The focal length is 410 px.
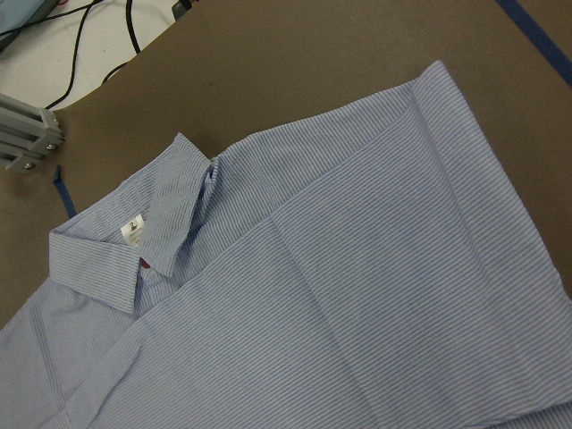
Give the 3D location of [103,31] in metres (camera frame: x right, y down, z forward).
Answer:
(-0.252, -0.249, 0.565)

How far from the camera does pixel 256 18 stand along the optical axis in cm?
35.6

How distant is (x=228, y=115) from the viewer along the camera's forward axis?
353 millimetres

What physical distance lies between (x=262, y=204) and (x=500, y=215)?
0.559 feet

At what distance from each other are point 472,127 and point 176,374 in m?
0.285

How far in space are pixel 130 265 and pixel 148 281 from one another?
24 millimetres

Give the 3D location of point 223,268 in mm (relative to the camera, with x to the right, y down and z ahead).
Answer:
(-51, 44, 331)

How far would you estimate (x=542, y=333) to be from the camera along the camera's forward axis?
24.6cm

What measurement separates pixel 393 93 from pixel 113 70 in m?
0.381

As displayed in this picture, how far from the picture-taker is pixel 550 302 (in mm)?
242

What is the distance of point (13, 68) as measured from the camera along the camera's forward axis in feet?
2.043

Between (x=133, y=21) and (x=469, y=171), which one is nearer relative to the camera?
(x=469, y=171)

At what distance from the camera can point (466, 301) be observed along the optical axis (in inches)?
10.46

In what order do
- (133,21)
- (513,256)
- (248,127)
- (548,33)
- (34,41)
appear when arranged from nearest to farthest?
(513,256) → (548,33) → (248,127) → (133,21) → (34,41)

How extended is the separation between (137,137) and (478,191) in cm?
29.4

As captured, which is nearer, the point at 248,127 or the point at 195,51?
the point at 248,127

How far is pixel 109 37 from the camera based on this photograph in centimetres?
55.9

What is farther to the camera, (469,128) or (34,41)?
(34,41)

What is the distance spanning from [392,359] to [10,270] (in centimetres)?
38.1

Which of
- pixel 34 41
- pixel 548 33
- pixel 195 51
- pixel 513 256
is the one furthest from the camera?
pixel 34 41

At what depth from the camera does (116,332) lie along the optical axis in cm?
36.2

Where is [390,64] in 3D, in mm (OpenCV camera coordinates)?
(77, -111, 309)

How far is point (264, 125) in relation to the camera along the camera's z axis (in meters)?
0.340
